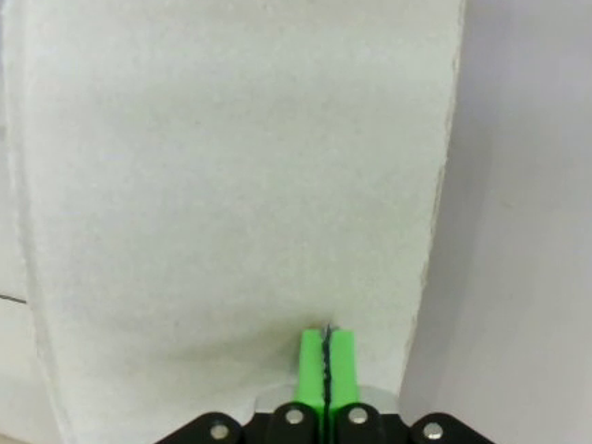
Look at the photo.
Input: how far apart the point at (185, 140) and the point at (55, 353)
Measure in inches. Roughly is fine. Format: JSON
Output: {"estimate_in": 3}
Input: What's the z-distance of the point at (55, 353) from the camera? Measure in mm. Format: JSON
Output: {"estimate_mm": 127}
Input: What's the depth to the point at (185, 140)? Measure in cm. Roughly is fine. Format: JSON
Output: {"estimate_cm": 11}
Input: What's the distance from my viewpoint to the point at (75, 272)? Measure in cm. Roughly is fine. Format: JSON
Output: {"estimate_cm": 12}
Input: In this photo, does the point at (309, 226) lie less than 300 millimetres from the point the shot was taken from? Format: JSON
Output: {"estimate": true}
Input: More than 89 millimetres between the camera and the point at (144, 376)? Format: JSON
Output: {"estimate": true}
